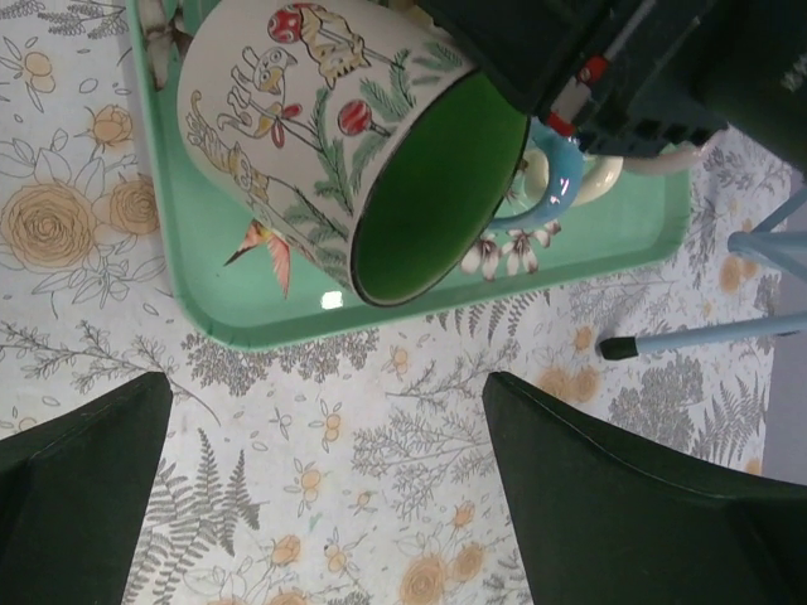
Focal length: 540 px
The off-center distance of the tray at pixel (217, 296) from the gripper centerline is 6.1 cm to the left.
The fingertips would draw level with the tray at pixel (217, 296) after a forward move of 10.6 cm.
